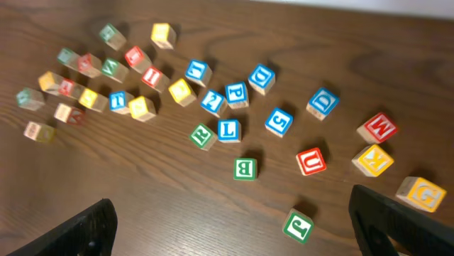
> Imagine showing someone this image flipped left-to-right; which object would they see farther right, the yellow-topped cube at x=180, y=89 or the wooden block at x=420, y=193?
The yellow-topped cube.
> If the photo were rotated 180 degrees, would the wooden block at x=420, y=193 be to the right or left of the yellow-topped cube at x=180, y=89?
Left.
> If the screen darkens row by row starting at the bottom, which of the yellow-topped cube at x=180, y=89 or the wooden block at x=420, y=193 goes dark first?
The wooden block.
